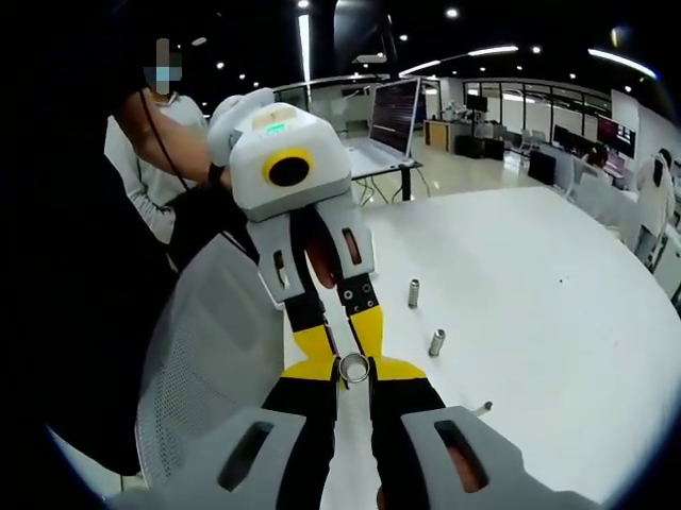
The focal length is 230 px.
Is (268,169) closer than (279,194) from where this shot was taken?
Yes

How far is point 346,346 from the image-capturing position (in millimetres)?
323

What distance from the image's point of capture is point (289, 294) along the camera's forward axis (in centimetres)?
13.8

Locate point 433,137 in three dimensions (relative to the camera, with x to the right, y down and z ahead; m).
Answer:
(1.966, -2.865, 4.469)

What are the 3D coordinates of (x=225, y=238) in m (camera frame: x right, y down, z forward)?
(-0.217, -0.037, 0.349)

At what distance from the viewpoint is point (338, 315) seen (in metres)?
0.375

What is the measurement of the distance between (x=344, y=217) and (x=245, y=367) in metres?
0.298

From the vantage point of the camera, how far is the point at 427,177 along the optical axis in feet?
10.084

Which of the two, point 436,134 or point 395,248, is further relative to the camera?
point 436,134

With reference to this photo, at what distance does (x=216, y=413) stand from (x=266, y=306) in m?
0.219

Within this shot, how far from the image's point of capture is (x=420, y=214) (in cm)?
62.4

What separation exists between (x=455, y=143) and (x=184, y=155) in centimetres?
518.4

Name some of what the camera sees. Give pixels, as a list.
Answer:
- ring (353,368)

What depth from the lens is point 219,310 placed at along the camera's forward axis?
30.2 centimetres

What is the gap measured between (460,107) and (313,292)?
6002mm

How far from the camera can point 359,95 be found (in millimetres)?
4802

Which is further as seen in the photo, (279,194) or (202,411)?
(202,411)

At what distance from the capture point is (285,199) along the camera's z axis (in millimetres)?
131
